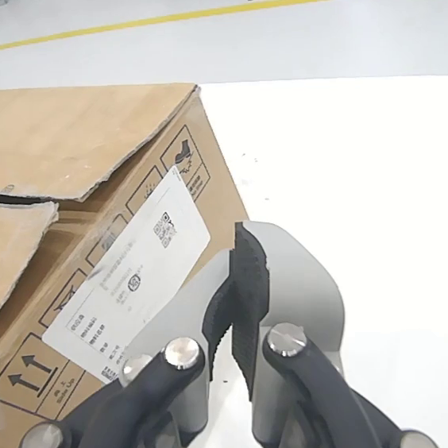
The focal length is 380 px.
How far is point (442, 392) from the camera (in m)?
0.248
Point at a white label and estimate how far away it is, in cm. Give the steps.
Position in the image: (152, 256)
Edges: (74, 362), (194, 202)
Apparent size = √((194 − 74)² + (362 − 202)²) = 200 px
True size ≈ 12.5 cm
Depth = focal length × true size / apparent size = 380 × 12.5 / 200 = 23.8 cm
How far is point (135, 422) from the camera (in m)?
0.071
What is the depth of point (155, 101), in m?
0.248
